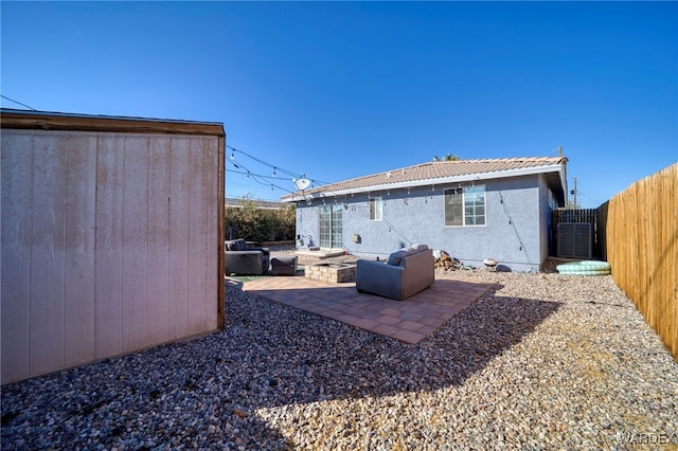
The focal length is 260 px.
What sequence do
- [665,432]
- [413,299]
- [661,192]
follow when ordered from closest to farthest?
[665,432] → [661,192] → [413,299]

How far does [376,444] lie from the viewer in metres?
1.70

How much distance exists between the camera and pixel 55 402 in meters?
2.11

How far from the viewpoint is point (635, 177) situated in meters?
4.91

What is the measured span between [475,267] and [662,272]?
213 inches

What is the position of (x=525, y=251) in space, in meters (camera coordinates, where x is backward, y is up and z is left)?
(-7.80, -0.79, -5.70)

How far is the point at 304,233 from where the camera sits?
45.5 ft

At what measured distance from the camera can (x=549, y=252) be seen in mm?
10805

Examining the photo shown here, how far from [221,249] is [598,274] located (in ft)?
32.3

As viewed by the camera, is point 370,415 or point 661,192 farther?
point 661,192

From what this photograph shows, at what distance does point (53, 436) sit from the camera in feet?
5.71

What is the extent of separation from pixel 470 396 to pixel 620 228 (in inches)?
261

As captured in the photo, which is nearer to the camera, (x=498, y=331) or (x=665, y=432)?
(x=665, y=432)

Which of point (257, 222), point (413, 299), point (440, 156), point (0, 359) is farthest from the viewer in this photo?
point (440, 156)

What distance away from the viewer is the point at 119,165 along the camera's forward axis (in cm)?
292

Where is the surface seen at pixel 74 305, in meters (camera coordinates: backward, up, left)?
(-2.69, -0.84, 2.78)

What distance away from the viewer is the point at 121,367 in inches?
104

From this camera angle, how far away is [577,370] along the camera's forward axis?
264cm

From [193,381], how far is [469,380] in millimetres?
2636

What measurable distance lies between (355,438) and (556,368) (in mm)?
2328

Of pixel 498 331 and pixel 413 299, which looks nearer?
pixel 498 331

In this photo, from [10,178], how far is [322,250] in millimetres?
10442

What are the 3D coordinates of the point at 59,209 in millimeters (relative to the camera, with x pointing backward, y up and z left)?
(-2654, 170, 2896)
